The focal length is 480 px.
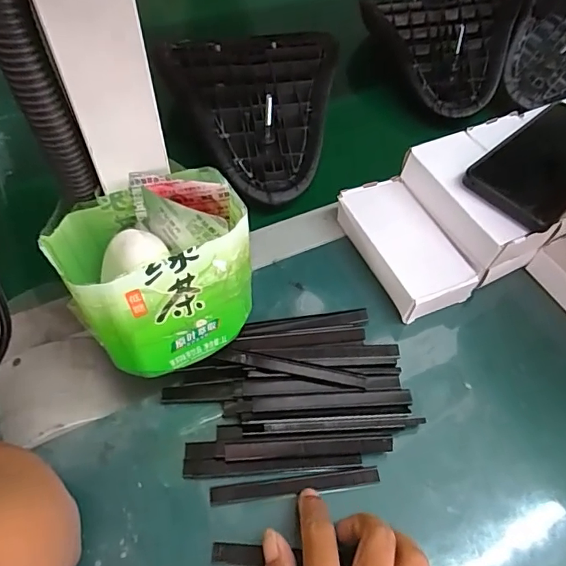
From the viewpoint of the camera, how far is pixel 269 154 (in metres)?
0.46

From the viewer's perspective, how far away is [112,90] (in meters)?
0.26

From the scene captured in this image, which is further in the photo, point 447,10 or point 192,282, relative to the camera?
point 447,10

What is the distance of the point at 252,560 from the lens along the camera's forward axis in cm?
27.9

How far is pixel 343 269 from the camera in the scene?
0.41m

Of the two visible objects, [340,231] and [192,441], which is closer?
[192,441]

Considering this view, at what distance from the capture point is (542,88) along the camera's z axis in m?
0.57

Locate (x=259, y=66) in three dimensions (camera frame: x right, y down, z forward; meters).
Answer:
(-0.025, -0.228, 0.512)

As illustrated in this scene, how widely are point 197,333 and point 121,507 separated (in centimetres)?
12.0

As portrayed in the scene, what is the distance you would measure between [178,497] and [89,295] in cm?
14.7

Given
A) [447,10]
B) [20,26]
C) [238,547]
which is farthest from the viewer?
[447,10]

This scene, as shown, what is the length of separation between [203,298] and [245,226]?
0.160 feet

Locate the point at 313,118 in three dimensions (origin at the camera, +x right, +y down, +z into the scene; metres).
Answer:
(0.030, -0.160, 0.471)

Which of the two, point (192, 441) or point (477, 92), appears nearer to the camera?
point (192, 441)

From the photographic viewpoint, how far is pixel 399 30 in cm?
61.1

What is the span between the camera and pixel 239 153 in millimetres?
462

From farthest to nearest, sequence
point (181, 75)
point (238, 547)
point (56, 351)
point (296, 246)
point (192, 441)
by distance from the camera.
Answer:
1. point (181, 75)
2. point (296, 246)
3. point (56, 351)
4. point (192, 441)
5. point (238, 547)

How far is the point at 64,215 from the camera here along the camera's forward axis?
279mm

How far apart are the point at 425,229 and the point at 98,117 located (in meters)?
0.27

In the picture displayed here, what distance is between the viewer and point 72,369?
344mm

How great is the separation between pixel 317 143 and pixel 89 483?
0.35 m

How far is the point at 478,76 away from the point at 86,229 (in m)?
0.48

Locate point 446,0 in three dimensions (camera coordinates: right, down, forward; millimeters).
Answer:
(214, -368, 632)
